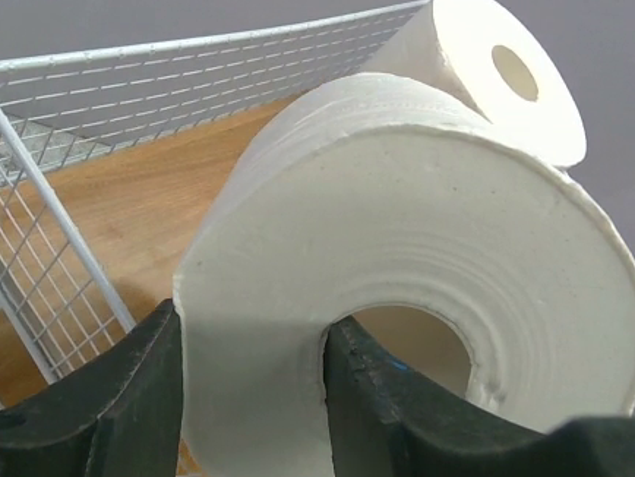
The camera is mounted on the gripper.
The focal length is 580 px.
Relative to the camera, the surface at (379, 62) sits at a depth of 12 inches.
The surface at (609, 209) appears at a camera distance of 38 inches.
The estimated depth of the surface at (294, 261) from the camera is 5 inches.
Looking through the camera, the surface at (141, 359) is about 4 inches away.
